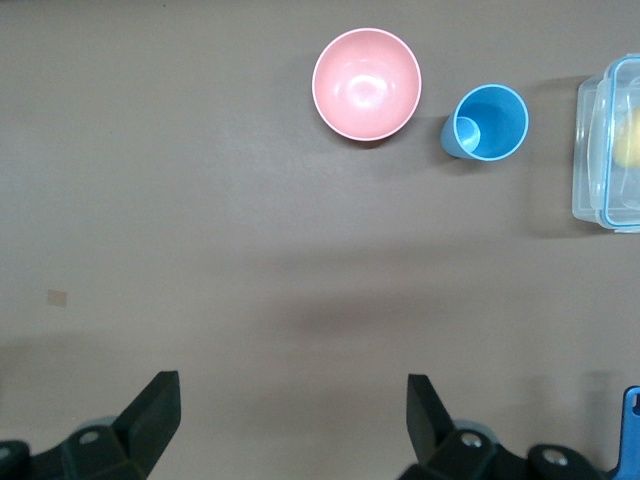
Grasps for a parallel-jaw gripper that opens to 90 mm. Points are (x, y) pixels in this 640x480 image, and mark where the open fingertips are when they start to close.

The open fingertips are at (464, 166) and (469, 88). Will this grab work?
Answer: Yes

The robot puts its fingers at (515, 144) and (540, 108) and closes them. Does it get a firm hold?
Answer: No

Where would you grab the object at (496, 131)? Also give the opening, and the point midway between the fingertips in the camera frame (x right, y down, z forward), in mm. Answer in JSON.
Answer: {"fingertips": [[448, 106], [475, 166]], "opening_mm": 90, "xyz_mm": [190, -142, 523]}

